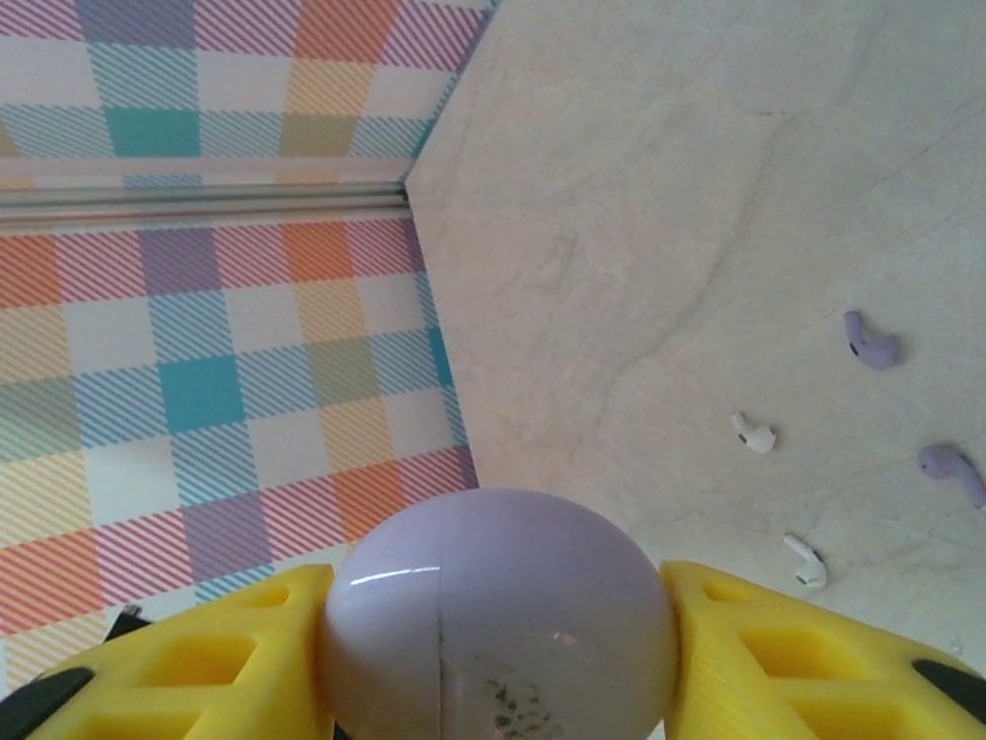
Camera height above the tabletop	30.1 cm
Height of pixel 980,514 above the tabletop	0.0 cm
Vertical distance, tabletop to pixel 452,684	28.0 cm
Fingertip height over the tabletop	26.5 cm
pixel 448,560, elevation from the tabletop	27.8 cm
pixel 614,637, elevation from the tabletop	26.2 cm
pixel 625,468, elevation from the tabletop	0.0 cm
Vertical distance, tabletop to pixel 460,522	27.5 cm
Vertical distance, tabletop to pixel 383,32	8.3 cm
